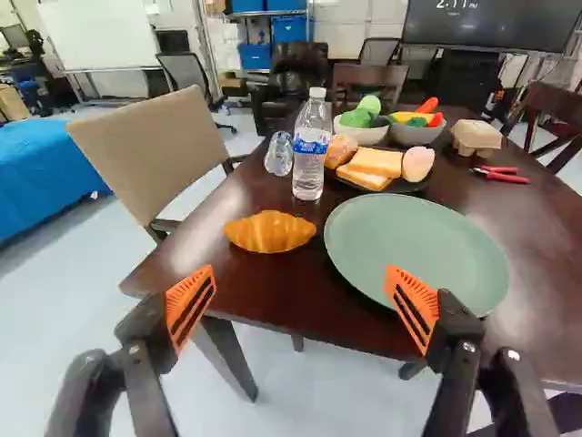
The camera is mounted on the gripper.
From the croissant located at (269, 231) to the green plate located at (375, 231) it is 17.3 centimetres.
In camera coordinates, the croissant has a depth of 31.2 centimetres.
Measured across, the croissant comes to 6.4 centimetres.
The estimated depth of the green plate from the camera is 35.6 centimetres.
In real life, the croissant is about 14.0 centimetres long.
